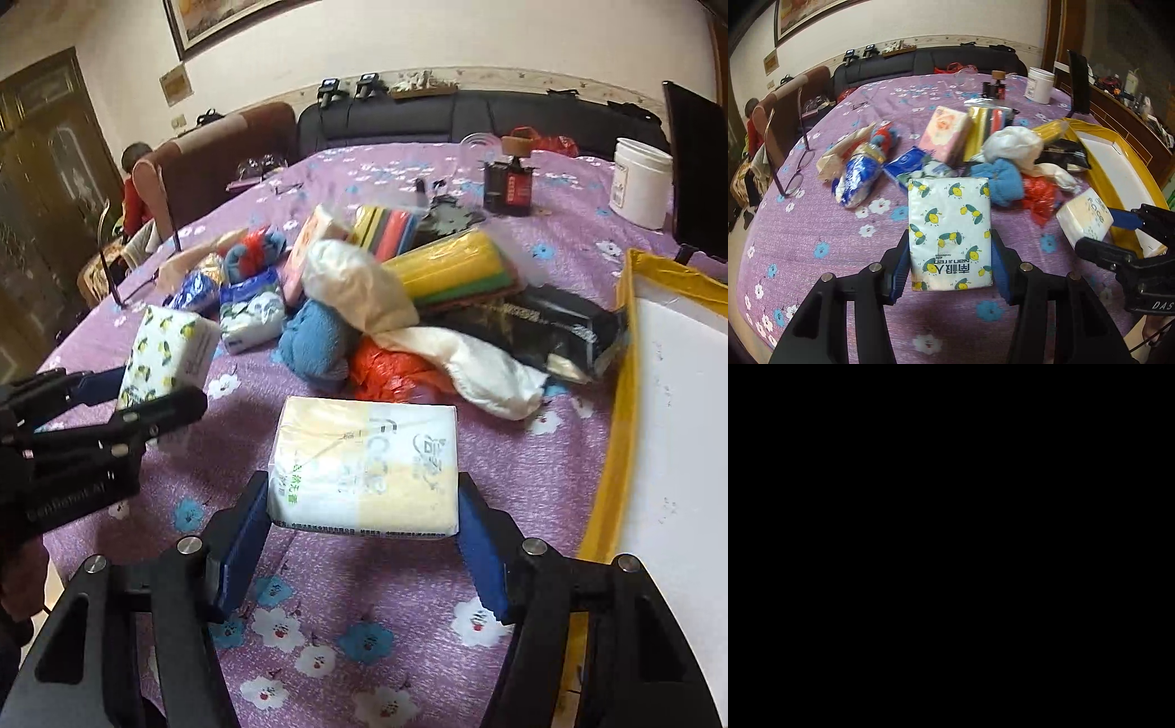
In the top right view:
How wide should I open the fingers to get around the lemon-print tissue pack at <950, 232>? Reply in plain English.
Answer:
2.0in or so.
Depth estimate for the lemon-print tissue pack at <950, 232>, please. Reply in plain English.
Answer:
The lemon-print tissue pack at <950, 232> sits about 3.9in away.
